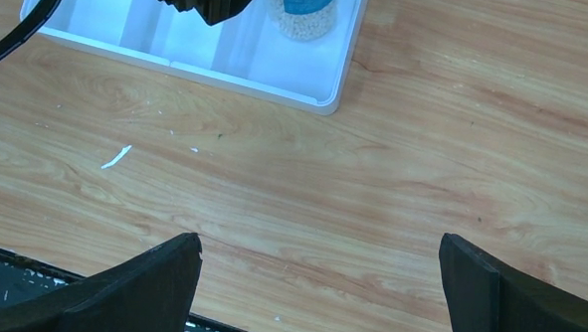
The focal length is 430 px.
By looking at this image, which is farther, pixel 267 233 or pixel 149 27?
pixel 149 27

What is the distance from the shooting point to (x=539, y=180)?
33.9 cm

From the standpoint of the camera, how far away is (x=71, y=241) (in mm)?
399

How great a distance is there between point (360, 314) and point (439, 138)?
16.4cm

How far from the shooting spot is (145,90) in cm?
39.9

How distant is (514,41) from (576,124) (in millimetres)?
88

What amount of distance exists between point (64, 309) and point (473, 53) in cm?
35.8

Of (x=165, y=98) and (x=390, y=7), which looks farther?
(x=165, y=98)

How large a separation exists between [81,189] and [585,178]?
0.438 m

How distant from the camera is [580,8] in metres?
0.344

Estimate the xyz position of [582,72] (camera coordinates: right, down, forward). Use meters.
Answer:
(0.243, -0.080, 0.340)

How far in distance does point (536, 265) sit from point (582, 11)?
0.219 meters

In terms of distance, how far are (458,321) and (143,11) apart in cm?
37.9

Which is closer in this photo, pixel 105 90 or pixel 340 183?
pixel 340 183

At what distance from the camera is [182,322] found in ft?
0.443

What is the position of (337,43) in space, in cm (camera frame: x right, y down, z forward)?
(3.8, -10.5, 37.1)

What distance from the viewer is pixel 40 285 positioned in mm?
400

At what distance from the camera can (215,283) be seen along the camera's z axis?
0.375 meters

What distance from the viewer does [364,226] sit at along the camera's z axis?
359 mm

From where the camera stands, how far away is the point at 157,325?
0.117m

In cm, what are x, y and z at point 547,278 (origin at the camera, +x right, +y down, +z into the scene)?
(21.1, 9.4, 33.1)
